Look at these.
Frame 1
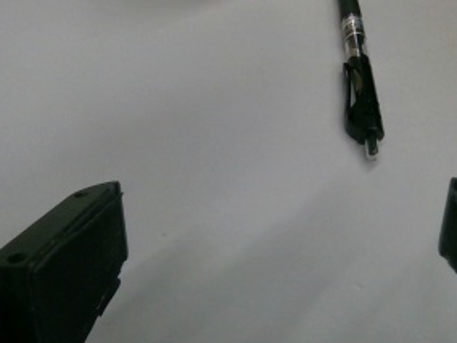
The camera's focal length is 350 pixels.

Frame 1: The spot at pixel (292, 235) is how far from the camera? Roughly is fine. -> about 0.13 meters
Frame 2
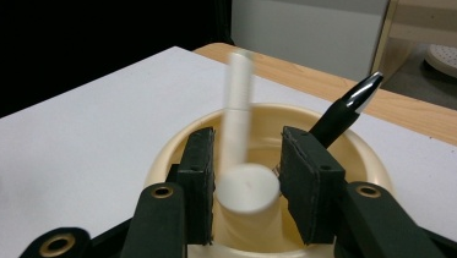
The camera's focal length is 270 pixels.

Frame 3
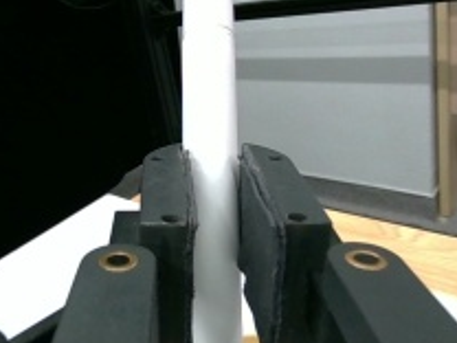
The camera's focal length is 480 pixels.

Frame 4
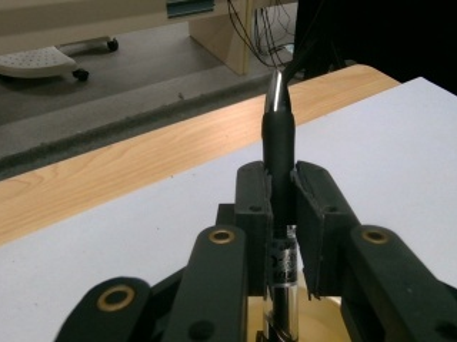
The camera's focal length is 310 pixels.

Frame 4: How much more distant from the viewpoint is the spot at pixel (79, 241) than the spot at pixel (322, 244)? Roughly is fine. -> about 0.17 meters
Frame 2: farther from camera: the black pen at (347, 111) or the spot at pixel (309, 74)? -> the spot at pixel (309, 74)
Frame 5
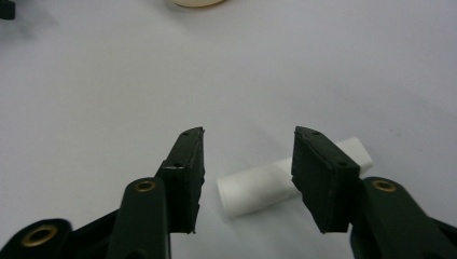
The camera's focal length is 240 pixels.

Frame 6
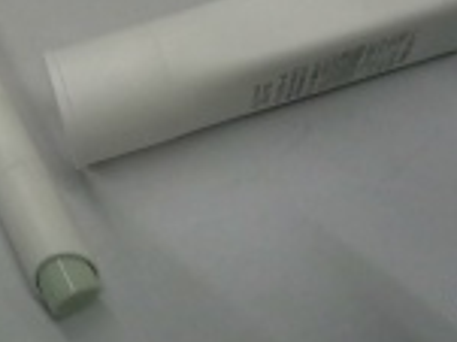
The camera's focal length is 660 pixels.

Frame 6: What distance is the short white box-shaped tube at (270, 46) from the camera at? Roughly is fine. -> about 0.13 meters
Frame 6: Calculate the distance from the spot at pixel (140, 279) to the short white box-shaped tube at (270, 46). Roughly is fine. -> about 0.05 meters
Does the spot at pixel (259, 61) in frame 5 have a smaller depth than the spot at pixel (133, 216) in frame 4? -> yes
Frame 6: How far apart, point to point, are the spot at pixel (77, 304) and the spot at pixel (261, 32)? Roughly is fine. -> about 0.06 meters
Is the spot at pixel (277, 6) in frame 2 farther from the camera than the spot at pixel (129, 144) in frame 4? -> yes
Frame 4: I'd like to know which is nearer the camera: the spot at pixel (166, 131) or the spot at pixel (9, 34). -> the spot at pixel (166, 131)
